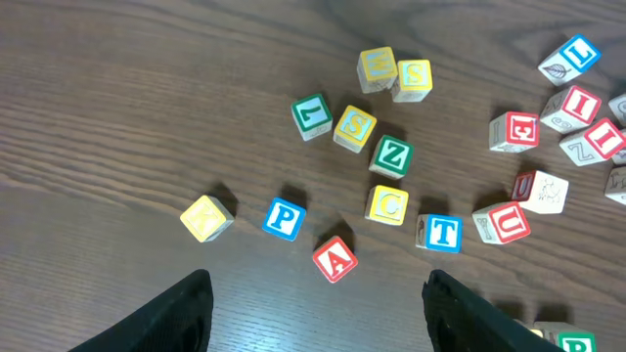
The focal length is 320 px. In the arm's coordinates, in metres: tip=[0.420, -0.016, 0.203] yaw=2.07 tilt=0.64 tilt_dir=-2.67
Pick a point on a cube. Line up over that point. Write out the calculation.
Cube: at (334, 258)
Going straight down, the gripper lands at: (309, 251)
Offset right in the image ≈ 0.020 m
Offset up in the image ≈ -0.004 m
Image right, in the arm's axes = (cos(yaw), sin(yaw)) = (cos(2.07), sin(2.07)) = (-0.479, 0.878)
Image up, in the arm's axes = (-sin(yaw), cos(yaw)) = (-0.878, -0.479)
Move = offset right × image right + offset up × image up = 0.020 × (-0.479, 0.878) + (-0.004) × (-0.878, -0.479) = (-0.006, 0.019) m
Target = tip + move = (0.420, -0.016) + (-0.006, 0.019) = (0.414, 0.003) m
Length of the move = √((-0.006)² + 0.019²) = 0.01992 m
Already lined up (within 0.02 m)? 0.01992 < 0.02, so yes
